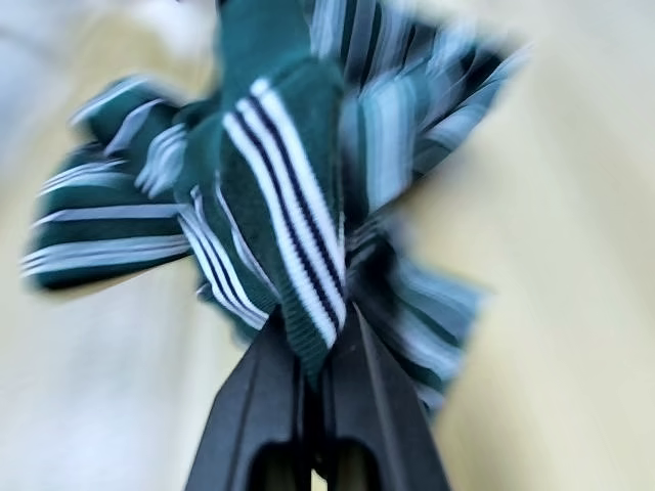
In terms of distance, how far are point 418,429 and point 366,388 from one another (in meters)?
0.01

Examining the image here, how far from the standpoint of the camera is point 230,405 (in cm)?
5.9

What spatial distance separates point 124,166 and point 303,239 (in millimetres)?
185

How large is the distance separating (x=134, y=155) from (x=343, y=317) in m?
0.20

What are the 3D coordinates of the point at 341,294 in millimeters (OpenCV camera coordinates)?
(4, 7, 68)

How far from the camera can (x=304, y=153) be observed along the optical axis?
61 millimetres

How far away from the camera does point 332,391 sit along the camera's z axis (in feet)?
0.19

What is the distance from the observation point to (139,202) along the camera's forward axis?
185 mm

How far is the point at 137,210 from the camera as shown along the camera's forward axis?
18.3cm

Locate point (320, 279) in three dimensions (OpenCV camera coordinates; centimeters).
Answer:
(-0.1, 0.4, 6.5)

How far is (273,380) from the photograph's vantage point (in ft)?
0.20

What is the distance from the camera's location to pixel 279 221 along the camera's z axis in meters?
0.07

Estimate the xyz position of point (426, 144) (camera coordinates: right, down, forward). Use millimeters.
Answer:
(53, -60, 160)

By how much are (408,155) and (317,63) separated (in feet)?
0.34

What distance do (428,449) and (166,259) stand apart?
0.555ft

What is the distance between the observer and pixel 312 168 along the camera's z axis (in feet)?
0.20

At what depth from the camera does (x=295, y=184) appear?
63mm
